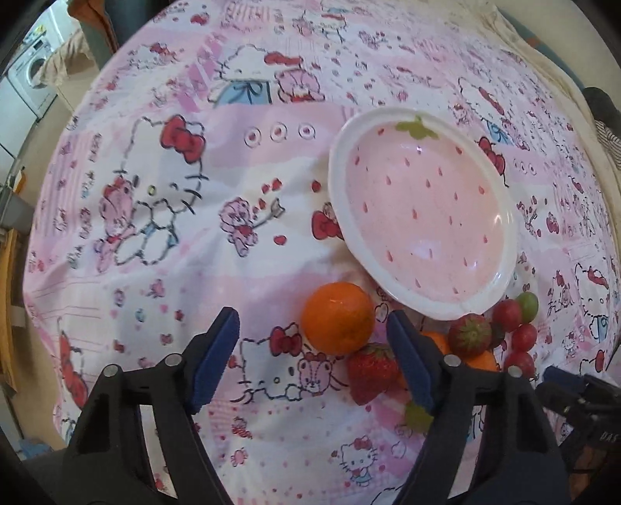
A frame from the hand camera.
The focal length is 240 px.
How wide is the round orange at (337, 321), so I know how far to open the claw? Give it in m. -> 0.042 m
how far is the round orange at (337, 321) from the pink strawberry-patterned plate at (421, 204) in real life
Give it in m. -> 0.137 m
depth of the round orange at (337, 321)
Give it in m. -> 0.120 m
